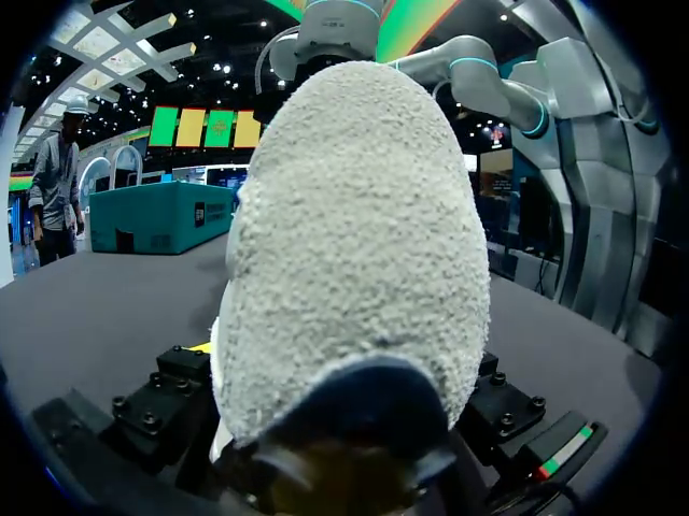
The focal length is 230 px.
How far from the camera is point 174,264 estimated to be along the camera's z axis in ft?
1.004

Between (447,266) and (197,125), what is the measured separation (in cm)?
593.1

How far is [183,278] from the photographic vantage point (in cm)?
25.5

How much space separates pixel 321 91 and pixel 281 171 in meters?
0.032

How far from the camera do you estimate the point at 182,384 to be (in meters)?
0.056

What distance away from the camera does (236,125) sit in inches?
171.69

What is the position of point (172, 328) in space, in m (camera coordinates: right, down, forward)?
(-0.134, 0.060, 0.146)

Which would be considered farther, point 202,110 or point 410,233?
point 202,110

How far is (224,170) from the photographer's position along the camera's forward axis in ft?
14.608

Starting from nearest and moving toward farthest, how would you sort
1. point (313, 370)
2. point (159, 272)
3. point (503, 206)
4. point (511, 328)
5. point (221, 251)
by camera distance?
1. point (313, 370)
2. point (511, 328)
3. point (159, 272)
4. point (221, 251)
5. point (503, 206)

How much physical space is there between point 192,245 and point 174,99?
19.689 feet

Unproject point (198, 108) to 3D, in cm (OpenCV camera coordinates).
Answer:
(-323.7, -351.4, 382.5)

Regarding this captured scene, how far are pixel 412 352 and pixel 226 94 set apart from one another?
6161 mm

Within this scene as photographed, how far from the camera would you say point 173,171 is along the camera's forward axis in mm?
3927

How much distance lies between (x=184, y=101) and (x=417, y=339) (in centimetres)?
629.3

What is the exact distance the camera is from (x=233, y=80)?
3.869 metres

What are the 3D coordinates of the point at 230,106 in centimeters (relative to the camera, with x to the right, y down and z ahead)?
(-248.0, -355.1, 415.5)

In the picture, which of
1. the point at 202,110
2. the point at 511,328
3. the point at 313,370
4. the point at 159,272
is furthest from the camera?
the point at 202,110

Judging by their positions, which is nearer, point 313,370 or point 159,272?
point 313,370

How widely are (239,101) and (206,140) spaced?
1.241 metres

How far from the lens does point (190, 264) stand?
317mm

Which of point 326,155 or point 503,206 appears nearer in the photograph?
point 326,155

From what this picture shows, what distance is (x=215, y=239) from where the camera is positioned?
552 mm
